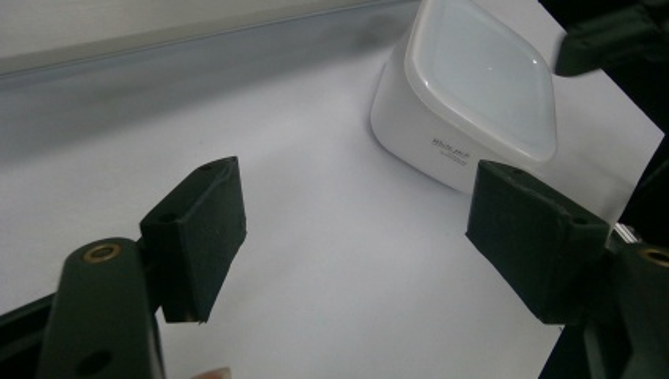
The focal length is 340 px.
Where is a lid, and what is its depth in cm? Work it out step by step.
Pixel: (475, 67)
Endpoints: (413, 31), (554, 125)
Apparent size = √((554 - 413)² + (125 - 31)²) = 169 px
Physical size ≈ 11.4 cm
Distance = focal length × physical size / apparent size = 340 × 11.4 / 169 = 22.9 cm
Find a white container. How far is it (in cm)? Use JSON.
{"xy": [463, 108], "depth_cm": 19.3}
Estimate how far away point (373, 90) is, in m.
0.265
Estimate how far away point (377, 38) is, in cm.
29.8
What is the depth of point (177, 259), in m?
0.071
